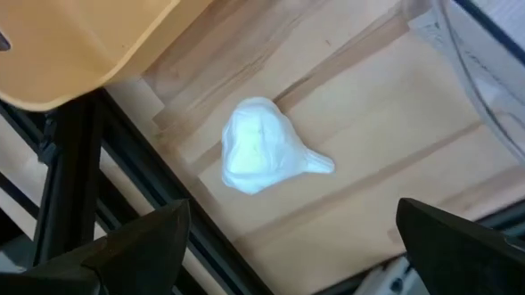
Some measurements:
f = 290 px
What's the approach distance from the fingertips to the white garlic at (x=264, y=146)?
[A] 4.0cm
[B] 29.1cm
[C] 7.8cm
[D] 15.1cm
C
